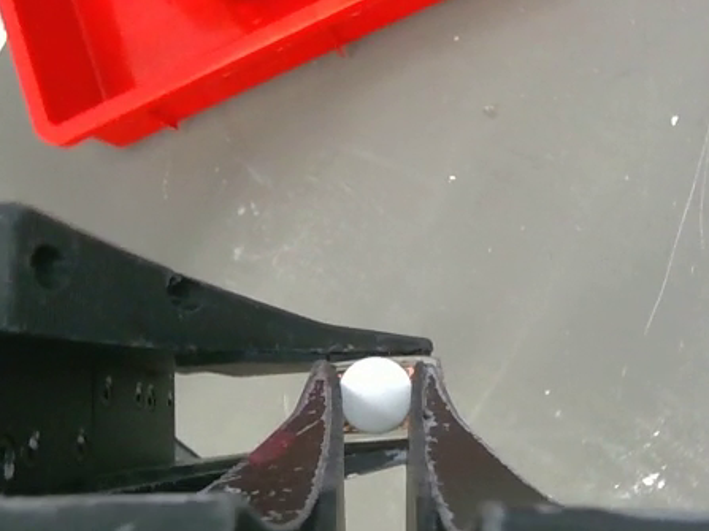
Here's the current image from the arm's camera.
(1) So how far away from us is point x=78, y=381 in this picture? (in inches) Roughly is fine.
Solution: About 5 in
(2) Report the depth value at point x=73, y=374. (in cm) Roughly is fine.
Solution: About 13 cm
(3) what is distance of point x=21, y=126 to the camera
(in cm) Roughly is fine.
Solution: About 56 cm
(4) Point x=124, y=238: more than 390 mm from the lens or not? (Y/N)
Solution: Y
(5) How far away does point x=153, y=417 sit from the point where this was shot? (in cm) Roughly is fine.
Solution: About 17 cm
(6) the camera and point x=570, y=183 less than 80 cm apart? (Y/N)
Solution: Y
